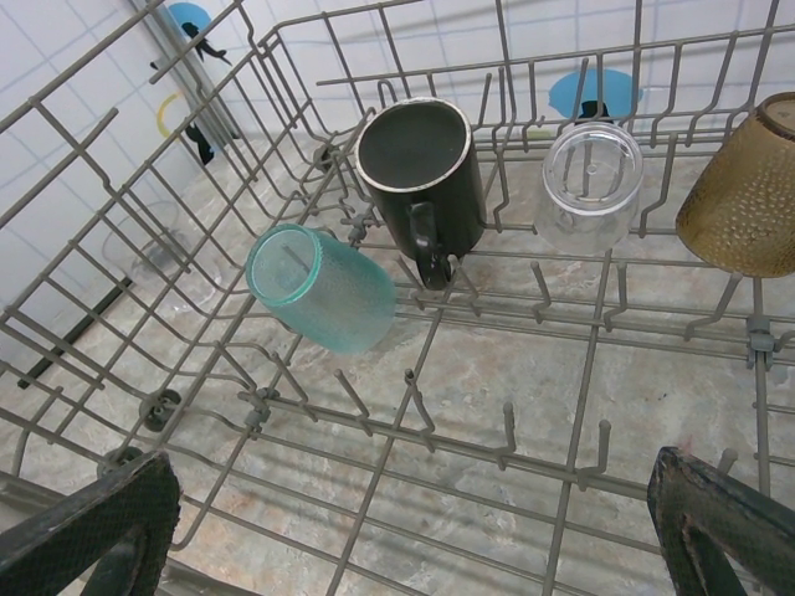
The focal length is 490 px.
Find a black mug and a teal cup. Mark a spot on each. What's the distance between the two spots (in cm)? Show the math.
Black mug: pixel (422, 168), depth ≈ 31.2 cm
Teal cup: pixel (327, 288), depth ≈ 30.0 cm
Offset across the image ≈ 9.8 cm
Depth offset = 31.2 - 30.0 = 1.2 cm
Distance = √(offset across the image² + depth offset²) = √(9.8² + 1.2²) = 9.9 cm
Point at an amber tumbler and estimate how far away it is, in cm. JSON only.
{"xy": [745, 199], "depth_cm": 25.4}
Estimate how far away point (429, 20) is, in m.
0.503
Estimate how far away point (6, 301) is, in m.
0.589
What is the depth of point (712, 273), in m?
0.351
